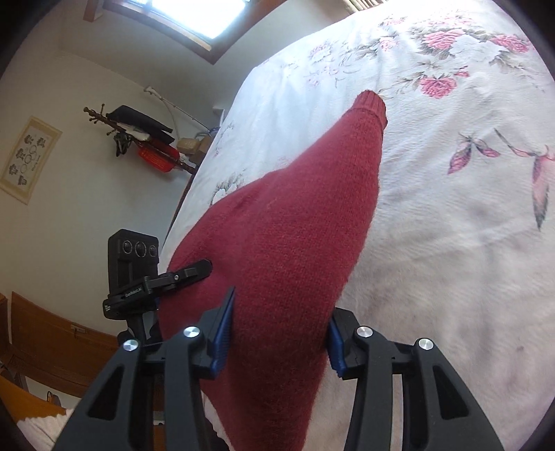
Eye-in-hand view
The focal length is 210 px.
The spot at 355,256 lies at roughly 0.10 metres from the camera.
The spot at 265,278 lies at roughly 0.10 metres from the camera.
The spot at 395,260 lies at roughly 0.21 metres from the camera.
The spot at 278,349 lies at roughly 0.09 metres from the camera.
